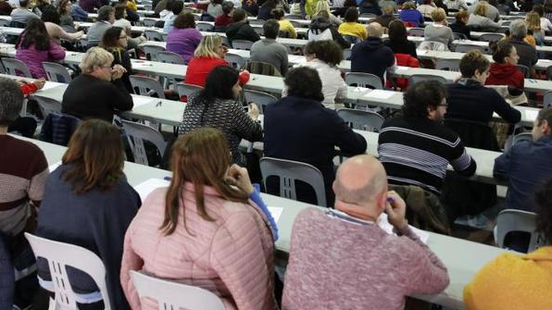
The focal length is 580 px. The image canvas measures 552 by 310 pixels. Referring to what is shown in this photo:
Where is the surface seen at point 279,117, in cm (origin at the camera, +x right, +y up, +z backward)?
(2, 22, -338)

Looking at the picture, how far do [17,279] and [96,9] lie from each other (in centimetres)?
1023

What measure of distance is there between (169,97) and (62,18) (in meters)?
4.17

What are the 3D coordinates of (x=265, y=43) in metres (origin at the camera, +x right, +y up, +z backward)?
(-0.12, 1.24, -6.46)

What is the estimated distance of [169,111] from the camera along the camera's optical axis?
4.52 metres

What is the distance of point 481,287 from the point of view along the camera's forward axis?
1.76 metres

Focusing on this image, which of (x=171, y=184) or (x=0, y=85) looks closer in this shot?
(x=171, y=184)

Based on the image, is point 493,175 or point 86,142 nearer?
point 86,142

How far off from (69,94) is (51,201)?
1.95 meters

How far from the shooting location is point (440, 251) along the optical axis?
2379 mm

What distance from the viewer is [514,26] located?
20.9 ft

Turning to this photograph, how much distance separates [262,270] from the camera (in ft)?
6.84

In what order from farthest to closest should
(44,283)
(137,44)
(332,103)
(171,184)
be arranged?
(137,44) → (332,103) → (44,283) → (171,184)

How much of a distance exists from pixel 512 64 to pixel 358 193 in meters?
3.91

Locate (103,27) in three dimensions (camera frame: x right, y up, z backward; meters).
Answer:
(-2.29, 1.70, -7.66)

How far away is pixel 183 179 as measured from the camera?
2.08 m

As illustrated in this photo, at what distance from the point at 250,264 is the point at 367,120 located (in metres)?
2.55

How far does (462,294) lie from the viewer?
6.49ft

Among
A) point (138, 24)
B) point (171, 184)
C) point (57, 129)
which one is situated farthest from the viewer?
point (138, 24)

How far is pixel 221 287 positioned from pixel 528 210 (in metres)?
1.74

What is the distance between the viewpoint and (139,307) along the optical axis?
2250mm

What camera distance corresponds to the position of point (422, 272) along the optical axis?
182cm

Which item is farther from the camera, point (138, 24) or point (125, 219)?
point (138, 24)
